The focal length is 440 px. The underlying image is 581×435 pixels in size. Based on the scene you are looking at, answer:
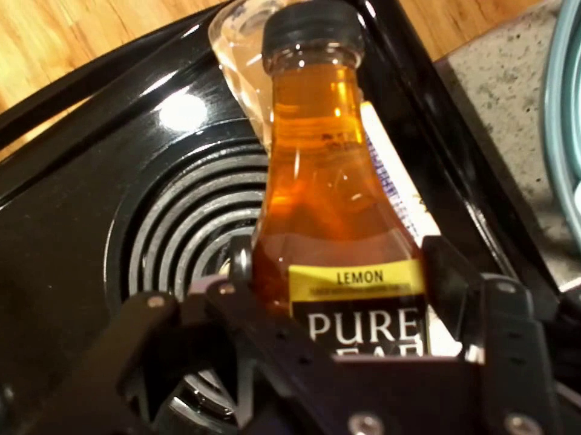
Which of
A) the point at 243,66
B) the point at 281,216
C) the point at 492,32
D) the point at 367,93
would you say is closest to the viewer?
the point at 281,216

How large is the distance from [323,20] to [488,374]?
0.129 metres

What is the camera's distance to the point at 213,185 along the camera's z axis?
0.955ft

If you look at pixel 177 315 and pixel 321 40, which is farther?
pixel 321 40

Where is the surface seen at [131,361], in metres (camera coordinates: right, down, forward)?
(-0.033, 0.030, 0.090)

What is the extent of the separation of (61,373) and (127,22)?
108.5cm

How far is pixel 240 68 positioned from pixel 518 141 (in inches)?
7.83

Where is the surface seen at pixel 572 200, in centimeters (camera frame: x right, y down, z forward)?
(12.1, -0.7, 20.1)

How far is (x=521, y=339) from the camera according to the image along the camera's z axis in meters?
0.097

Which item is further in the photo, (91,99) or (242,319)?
(91,99)

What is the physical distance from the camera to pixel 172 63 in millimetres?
288

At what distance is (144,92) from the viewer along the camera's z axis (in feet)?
0.963

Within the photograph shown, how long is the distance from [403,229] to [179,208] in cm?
18.1

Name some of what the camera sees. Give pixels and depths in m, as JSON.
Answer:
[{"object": "coil burner", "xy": [195, 212], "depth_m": 0.295}, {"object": "amber bottle", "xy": [329, 199], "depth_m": 0.154}]

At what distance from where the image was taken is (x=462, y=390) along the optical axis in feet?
0.296

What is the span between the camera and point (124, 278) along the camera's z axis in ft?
1.030

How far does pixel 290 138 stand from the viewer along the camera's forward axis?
0.163 m

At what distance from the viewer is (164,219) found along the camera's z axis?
29.9 centimetres
